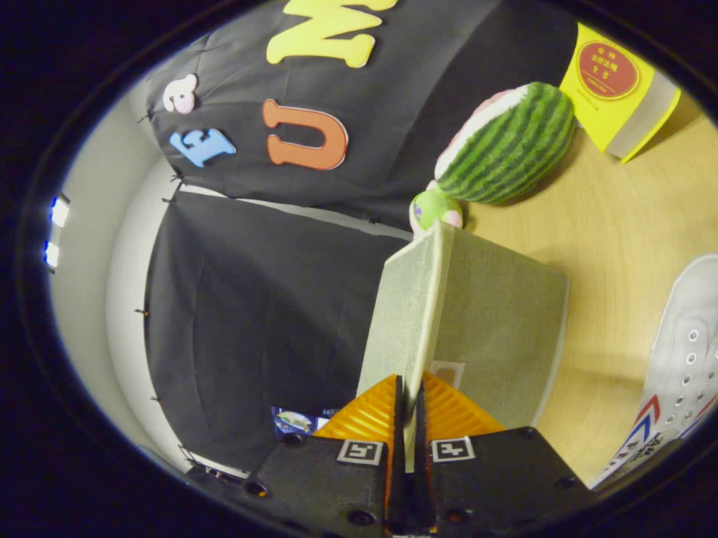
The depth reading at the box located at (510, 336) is 149 mm.
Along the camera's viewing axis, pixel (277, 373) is 1038 mm out.
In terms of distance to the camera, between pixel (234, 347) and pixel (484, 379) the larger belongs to pixel (234, 347).
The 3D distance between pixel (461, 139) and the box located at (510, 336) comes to 292 mm.
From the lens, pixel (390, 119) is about 522 mm away.
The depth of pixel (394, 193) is 837 mm.
